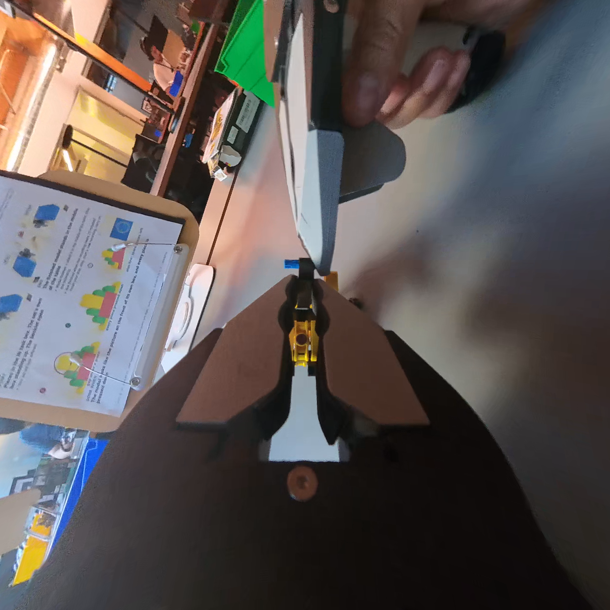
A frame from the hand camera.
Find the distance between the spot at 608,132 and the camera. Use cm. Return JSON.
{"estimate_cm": 10.9}
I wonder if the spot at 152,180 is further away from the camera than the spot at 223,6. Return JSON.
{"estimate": true}
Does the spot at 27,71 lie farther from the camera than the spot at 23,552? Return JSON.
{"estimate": true}
